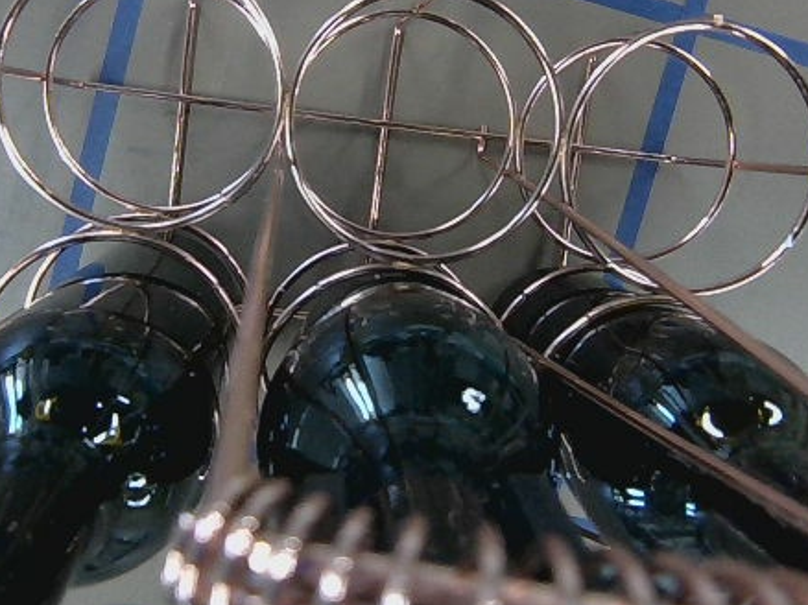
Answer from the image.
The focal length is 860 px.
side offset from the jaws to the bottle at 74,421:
left by 7.9 cm
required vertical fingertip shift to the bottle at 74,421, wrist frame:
up by 0.5 cm
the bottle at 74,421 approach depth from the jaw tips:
3.9 cm
